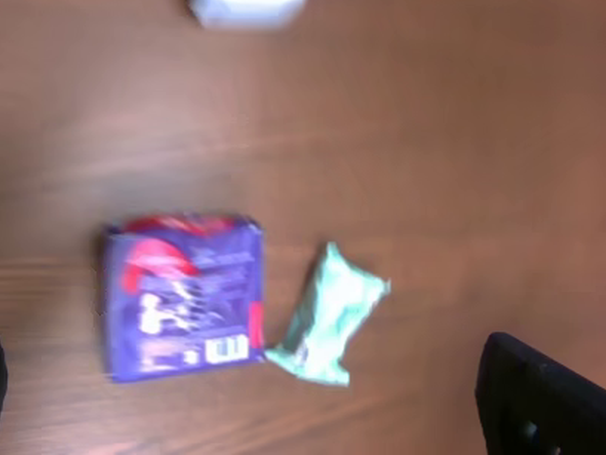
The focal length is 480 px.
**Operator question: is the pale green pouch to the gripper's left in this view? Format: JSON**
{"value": false}

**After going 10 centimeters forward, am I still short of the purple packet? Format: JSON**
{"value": true}

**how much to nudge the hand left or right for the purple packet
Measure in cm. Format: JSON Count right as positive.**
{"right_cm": -3.9}

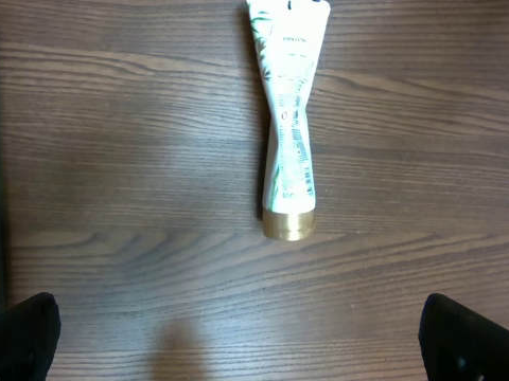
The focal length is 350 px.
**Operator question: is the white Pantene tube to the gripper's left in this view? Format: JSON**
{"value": false}

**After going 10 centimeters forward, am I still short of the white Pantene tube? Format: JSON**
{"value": true}

